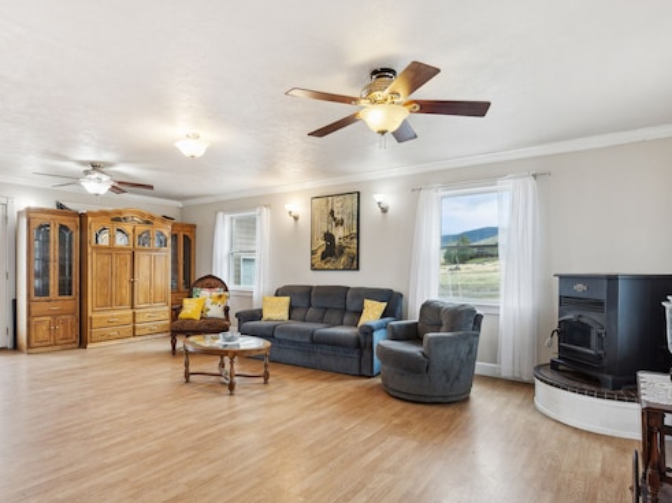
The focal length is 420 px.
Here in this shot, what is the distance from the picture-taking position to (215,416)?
3.51 meters

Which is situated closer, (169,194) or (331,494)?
(331,494)

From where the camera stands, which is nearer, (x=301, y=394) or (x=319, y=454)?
(x=319, y=454)

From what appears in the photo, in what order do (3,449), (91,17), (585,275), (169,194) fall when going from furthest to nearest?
(169,194)
(585,275)
(3,449)
(91,17)

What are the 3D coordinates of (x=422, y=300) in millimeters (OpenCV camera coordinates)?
(1081, 613, 5301)

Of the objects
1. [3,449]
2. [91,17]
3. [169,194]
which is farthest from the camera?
[169,194]

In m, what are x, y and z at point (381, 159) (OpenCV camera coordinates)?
(0.55, -1.13, 5.18)

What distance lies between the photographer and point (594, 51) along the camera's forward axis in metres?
2.60

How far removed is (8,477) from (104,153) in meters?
3.55

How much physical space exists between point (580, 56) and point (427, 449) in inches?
109

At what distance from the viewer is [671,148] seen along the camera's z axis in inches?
158

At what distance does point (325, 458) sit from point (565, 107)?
10.9ft

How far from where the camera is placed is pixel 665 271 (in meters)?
4.02

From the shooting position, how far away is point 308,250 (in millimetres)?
6650

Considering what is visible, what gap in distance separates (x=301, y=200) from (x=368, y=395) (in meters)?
3.49

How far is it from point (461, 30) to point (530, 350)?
3.51m

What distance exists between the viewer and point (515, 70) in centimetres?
284

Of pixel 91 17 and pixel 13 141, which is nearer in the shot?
pixel 91 17

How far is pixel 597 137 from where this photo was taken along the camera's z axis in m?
4.30

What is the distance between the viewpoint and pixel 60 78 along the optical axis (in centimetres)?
290

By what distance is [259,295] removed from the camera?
7.10 m

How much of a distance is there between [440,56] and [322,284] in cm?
424

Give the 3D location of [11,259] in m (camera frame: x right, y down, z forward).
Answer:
(-4.88, 0.11, 6.23)
